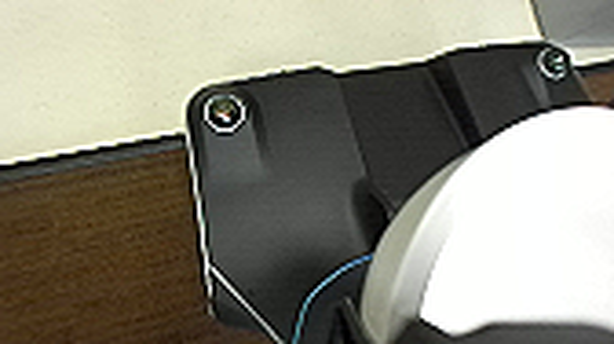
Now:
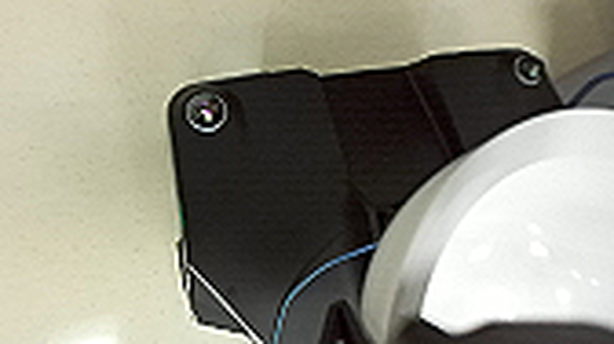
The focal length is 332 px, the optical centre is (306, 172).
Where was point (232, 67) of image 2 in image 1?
[250, 68]
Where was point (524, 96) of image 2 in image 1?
[548, 90]
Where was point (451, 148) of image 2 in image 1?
[472, 145]
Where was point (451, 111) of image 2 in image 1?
[472, 107]
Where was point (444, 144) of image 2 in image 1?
[464, 141]
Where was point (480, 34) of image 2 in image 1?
[503, 26]
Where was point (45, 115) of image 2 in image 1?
[71, 116]
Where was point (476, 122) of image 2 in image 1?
[499, 118]
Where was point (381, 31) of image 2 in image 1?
[399, 25]
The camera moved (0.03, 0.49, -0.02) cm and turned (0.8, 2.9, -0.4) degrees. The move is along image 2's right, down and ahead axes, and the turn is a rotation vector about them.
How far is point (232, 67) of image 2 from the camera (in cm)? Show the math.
Same point in image 1: (250, 68)
Lens distortion: small
Corrected for the turn = (250, 68) rotated by (-0.8, -2.9, 0.4) degrees = (234, 72)
Parallax in y = 72 - 67 = 5 px, too small to triangulate
Estimated depth ≈ 77.8 cm
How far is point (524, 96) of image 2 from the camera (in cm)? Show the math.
Same point in image 1: (548, 90)
Lens distortion: small
Corrected for the turn = (548, 90) rotated by (-0.8, -2.9, 0.4) degrees = (523, 99)
Parallax in y = 99 - 96 = 3 px, too small to triangulate
Estimated depth ≈ 55.9 cm
